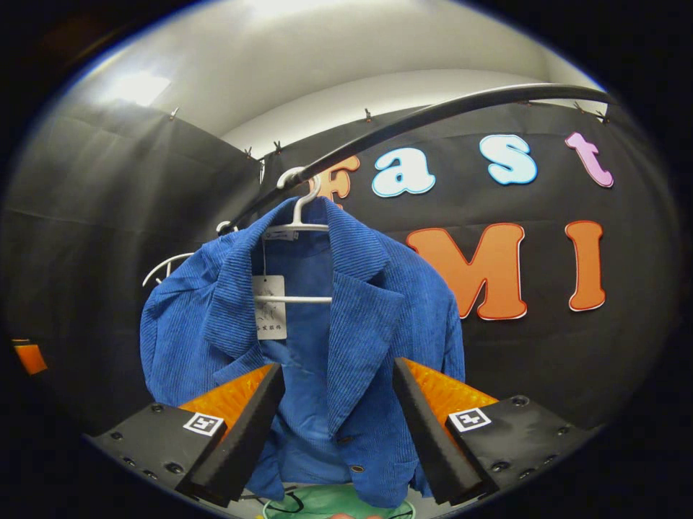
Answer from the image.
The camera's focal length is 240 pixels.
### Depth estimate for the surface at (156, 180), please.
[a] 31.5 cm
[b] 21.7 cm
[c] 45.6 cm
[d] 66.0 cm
[d]

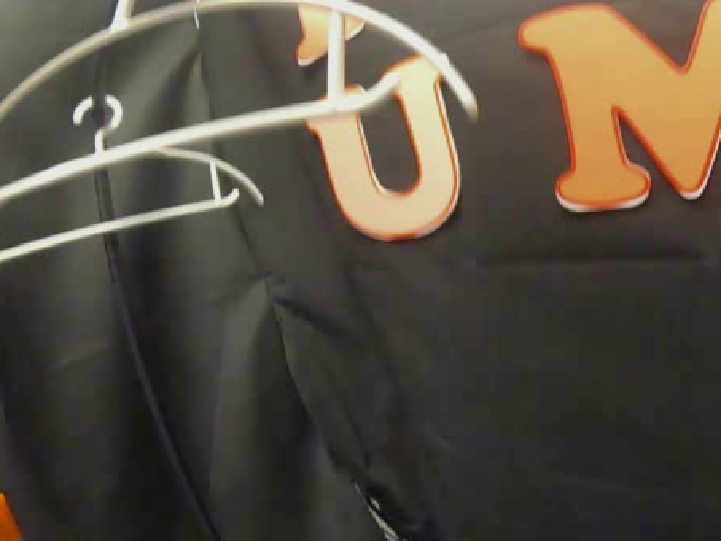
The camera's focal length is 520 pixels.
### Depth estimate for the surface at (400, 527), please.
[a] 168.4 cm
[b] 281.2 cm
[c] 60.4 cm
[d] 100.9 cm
[d]

